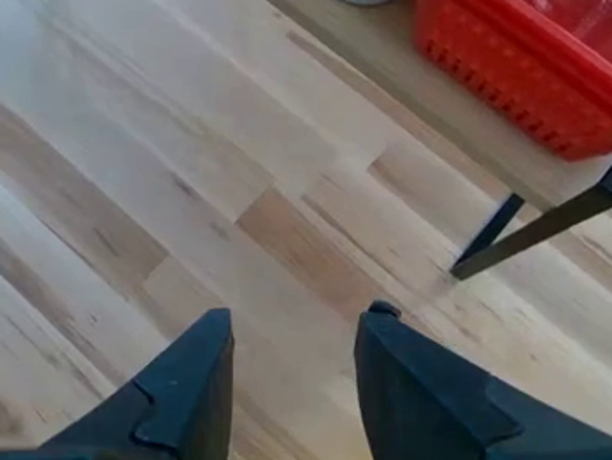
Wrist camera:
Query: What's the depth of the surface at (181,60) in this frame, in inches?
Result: approx. 16.6in
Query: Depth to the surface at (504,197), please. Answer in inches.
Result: approx. 16.6in
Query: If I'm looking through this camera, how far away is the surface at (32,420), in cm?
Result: approx. 34.8cm
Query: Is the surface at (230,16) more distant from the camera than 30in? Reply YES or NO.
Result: NO
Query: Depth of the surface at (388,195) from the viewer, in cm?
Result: approx. 41.3cm
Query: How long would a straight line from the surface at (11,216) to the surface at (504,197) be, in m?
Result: approx. 0.349m
